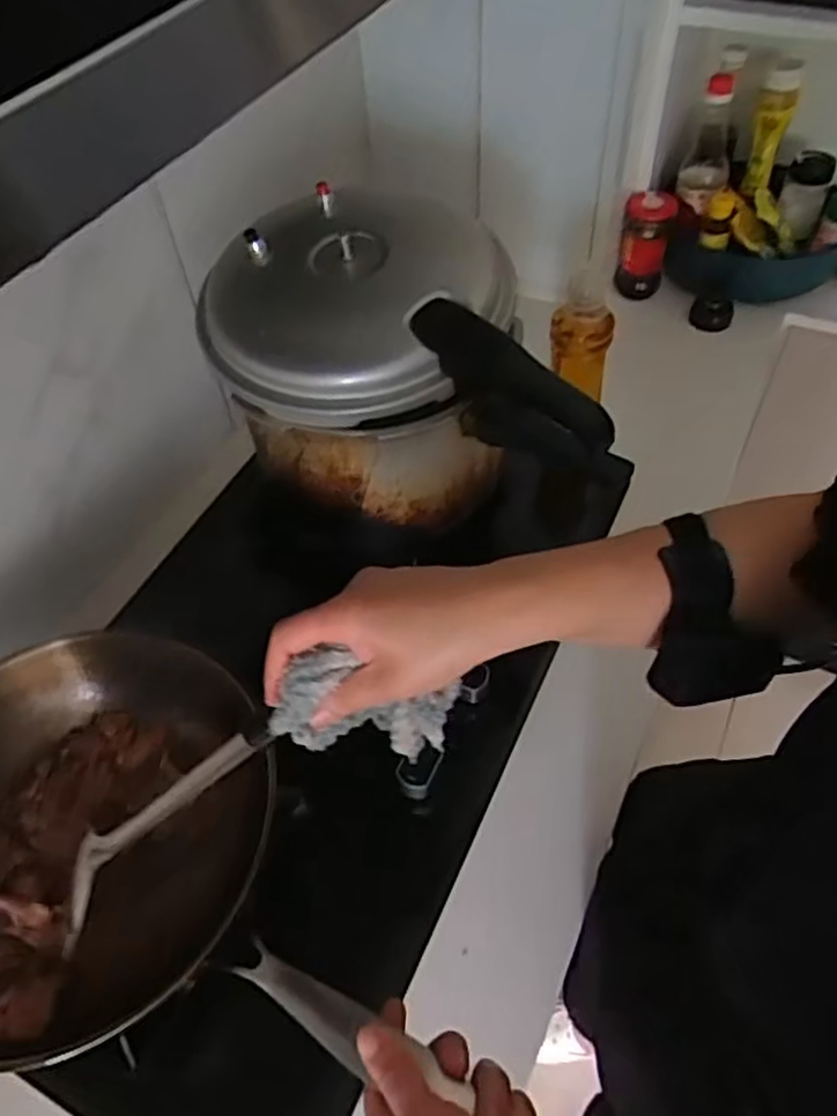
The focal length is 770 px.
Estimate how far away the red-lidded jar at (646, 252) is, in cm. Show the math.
Edge pixels: (655, 191), (633, 300)
Physical size ≈ 16.7 cm
Size in pixels = √((655 − 633)² + (300 − 191)²) = 111 px
Distance = focal length × physical size ÷ size in pixels = 770 × 16.7 ÷ 111 = 115.8 cm
